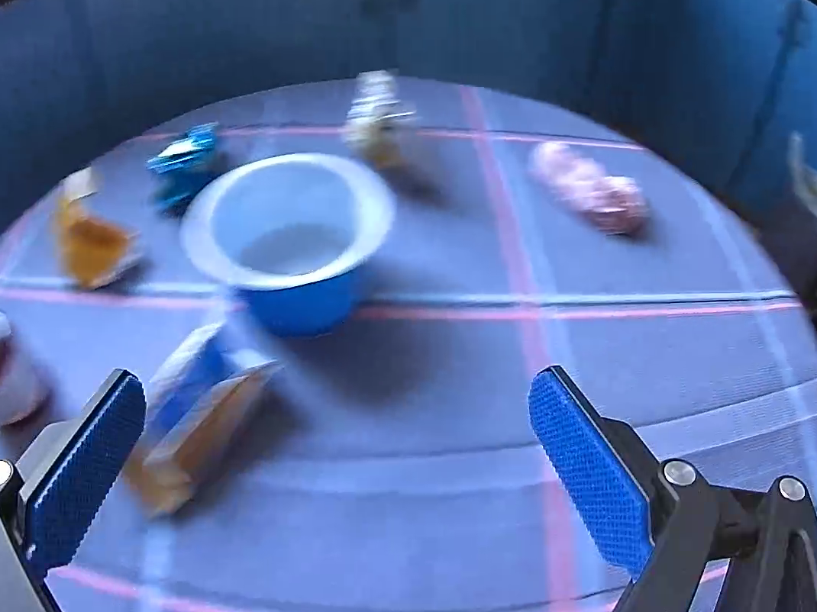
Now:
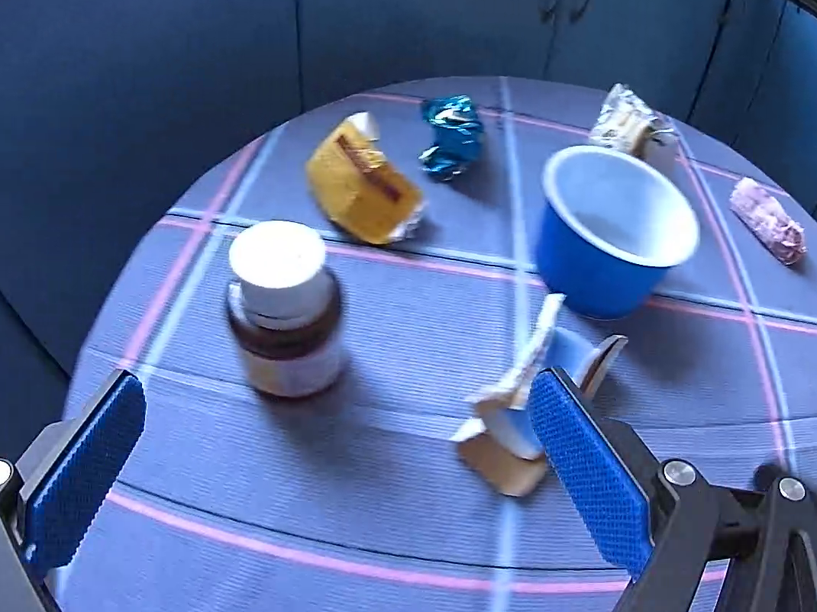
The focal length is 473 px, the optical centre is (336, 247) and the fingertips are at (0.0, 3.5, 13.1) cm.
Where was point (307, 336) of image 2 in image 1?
out of view
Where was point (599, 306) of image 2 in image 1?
[293, 325]
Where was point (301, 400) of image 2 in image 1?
[15, 428]
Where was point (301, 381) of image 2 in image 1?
[6, 412]
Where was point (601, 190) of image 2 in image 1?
[282, 204]
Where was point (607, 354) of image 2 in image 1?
[246, 382]
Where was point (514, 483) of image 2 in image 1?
[159, 506]
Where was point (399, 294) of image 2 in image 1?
[94, 334]
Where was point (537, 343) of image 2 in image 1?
[168, 374]
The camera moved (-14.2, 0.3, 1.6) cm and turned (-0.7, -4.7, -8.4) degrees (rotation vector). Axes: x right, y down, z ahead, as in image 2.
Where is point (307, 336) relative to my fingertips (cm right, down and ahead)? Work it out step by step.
Match in image 1: out of view, so can't triangulate
Estimated depth ≈ 15.7 cm
Right of the camera = (x - centre x) · depth / focal length = (307 - 336) · 15.7 / 473 = -1.0 cm
Down from the camera = (y - centre y) · depth / focal length = (336 - 247) · 15.7 / 473 = 3.0 cm
Offset = (right, down, depth) - fingertips = (-1.0, 3.0, 15.7) - (0.0, 3.5, 13.1) = (-1.0, -0.5, 2.6) cm
Between the fingers? no
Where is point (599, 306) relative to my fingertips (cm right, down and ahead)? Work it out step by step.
Match in image 1: (293, 325)
Lens distortion: too large to triangulate
Estimated depth ≈ 20.4 cm
Right of the camera ≈ 12.8 cm
Down from the camera ≈ 2.9 cm
Offset = (right, down, depth) - fingertips = (12.8, 2.9, 20.4) - (0.0, 3.5, 13.1) = (12.8, -0.6, 7.3) cm
Between the fingers? no
